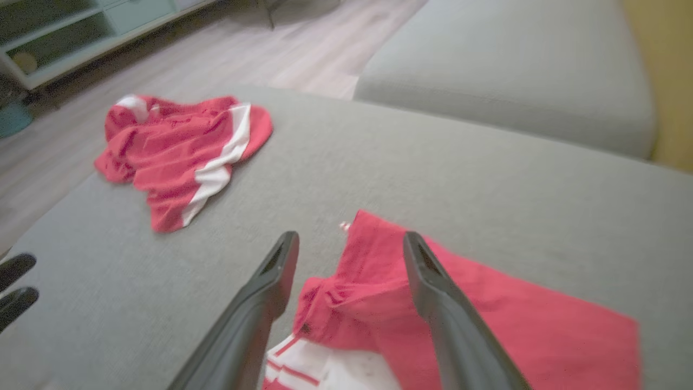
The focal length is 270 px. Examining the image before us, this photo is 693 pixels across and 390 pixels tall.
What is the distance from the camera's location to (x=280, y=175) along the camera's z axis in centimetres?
32.0

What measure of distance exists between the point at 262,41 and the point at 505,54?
1665mm

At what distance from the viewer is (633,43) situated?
52.9 cm

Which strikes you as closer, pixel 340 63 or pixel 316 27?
pixel 340 63

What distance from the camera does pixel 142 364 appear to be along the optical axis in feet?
0.73

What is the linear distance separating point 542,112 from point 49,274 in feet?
2.42

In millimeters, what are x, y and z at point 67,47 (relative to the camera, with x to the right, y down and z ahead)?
(-1707, -1036, 1517)

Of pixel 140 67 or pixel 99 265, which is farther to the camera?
pixel 140 67

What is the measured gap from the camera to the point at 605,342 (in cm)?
15.2

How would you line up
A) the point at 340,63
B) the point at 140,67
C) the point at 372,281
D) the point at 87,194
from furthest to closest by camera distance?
the point at 140,67 → the point at 340,63 → the point at 87,194 → the point at 372,281

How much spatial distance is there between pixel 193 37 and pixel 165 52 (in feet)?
0.83

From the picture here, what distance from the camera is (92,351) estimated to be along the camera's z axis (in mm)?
237

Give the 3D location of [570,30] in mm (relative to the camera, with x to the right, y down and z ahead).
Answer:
(475, -397, 538)

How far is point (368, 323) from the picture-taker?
0.17 meters

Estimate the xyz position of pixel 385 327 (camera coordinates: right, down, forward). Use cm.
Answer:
(2.4, 6.7, 16.2)

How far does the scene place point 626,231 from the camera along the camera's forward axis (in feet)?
0.74

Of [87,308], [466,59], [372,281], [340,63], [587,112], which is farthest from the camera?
[340,63]

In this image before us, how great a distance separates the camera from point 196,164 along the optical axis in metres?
0.32

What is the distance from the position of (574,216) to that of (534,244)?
0.183ft

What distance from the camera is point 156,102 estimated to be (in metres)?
0.41

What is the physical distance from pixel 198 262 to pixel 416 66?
525 millimetres

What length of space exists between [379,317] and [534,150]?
0.935 feet

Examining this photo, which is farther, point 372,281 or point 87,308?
point 87,308
